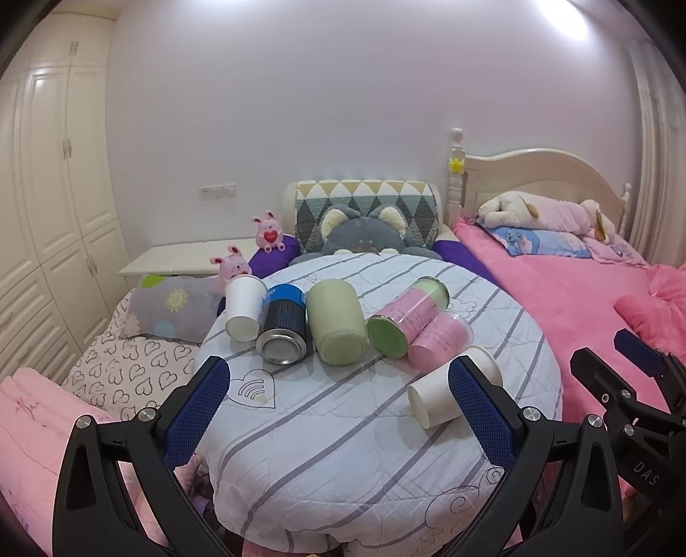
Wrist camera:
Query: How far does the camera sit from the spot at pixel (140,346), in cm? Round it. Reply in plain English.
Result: The spot at pixel (140,346) lies at roughly 90 centimetres from the camera.
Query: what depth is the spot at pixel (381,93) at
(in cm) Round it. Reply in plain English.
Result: Looking through the camera, the spot at pixel (381,93) is about 102 centimetres away.
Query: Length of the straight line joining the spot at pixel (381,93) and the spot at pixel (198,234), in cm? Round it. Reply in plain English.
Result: The spot at pixel (381,93) and the spot at pixel (198,234) are 131 centimetres apart.
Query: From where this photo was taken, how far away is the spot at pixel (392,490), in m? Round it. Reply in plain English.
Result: In this image, the depth of the spot at pixel (392,490) is roughly 0.18 metres.
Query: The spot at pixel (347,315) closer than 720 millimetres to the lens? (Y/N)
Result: Y
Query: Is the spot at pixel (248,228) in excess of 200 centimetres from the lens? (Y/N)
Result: N
